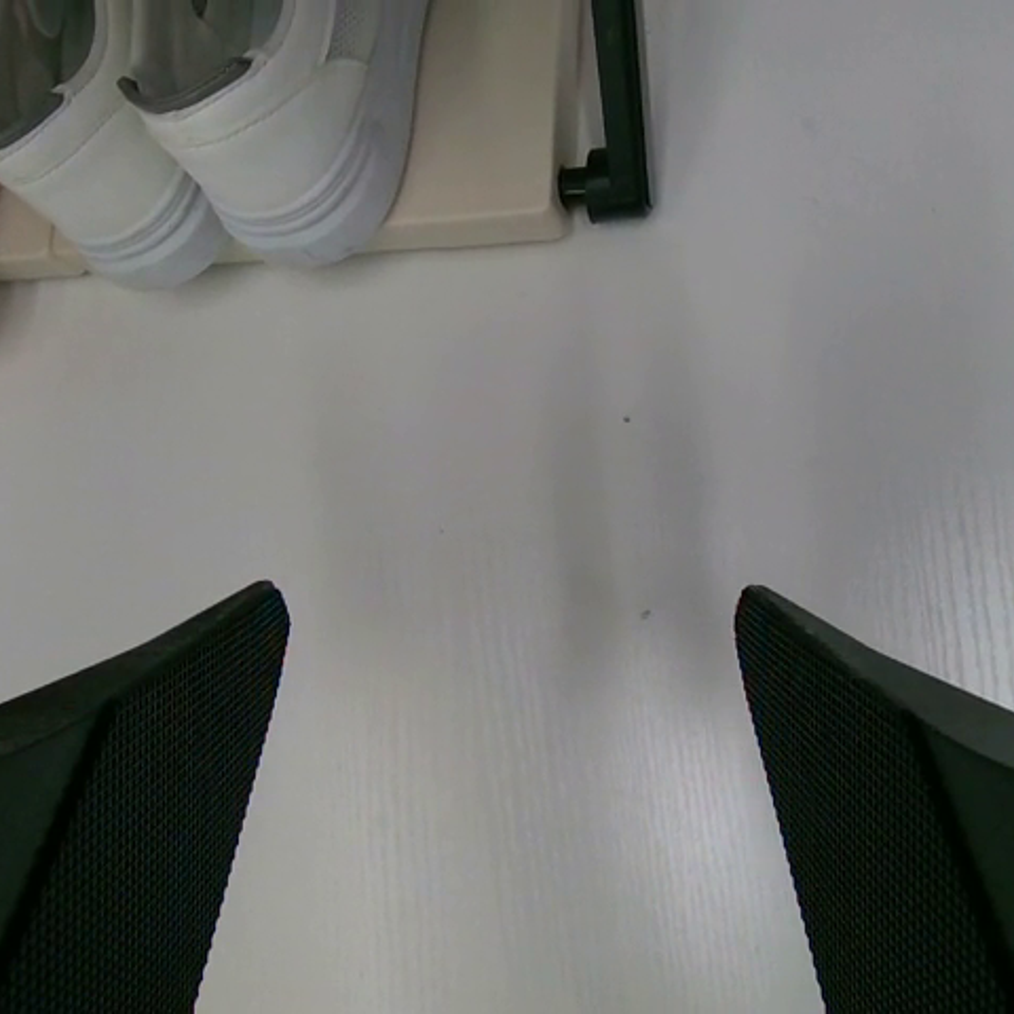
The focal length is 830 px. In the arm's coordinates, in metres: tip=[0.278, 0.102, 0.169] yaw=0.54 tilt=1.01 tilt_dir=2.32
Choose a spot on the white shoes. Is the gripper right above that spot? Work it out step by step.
White shoes: pixel (203, 127)
Going straight down, the gripper lands at: (651, 600)
Offset right in the image ≈ -0.105 m
Offset up in the image ≈ 0.132 m
Image right, in the arm's axes = (cos(yaw), sin(yaw)) = (cos(0.54), sin(0.54)) = (0.858, 0.514)
Image up, in the arm's axes = (-sin(yaw), cos(yaw)) = (-0.514, 0.858)
Move = offset right * image right + offset up * image up = -0.105 * (0.858, 0.514) + 0.132 * (-0.514, 0.858) = (-0.158, 0.059) m
New position = tip + move = (0.278, 0.102) + (-0.158, 0.059) = (0.120, 0.161) m
Length of the move = sqrt((-0.158)^2 + 0.059^2) = 0.169 m
Lined up (within 0.02 m)? 0.169 >= 0.02, so no
